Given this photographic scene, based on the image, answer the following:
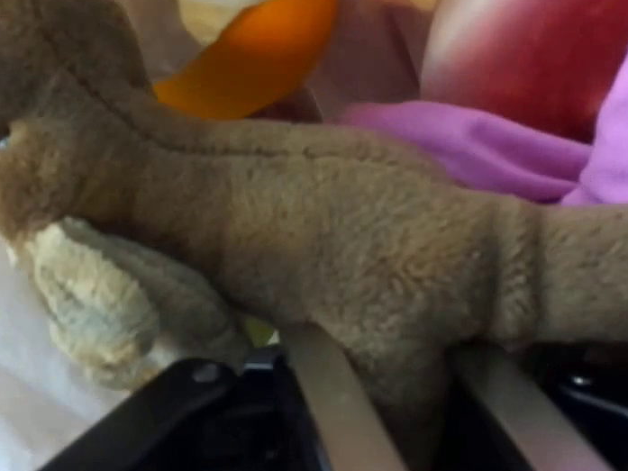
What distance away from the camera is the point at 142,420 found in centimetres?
10.0

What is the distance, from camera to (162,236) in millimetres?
124

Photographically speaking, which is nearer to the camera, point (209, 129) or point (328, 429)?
point (328, 429)

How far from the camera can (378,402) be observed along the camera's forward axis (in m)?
0.120

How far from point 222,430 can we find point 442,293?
1.76 inches

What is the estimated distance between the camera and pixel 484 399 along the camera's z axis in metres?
0.113

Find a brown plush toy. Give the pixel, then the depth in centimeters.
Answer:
(231, 177), 12.5 centimeters

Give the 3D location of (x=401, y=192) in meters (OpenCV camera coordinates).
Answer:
(0.015, -0.008, 0.122)

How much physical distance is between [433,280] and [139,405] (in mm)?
54

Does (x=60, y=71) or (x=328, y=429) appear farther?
(x=60, y=71)

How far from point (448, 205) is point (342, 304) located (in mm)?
25

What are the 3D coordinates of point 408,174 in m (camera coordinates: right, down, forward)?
(0.017, -0.011, 0.124)

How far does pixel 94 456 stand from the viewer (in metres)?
0.090

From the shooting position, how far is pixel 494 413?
108 mm

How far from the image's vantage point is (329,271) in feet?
0.397

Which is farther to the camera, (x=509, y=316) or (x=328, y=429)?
(x=509, y=316)

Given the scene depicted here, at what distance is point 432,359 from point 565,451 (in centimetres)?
2.8

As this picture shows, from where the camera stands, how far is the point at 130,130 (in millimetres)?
123
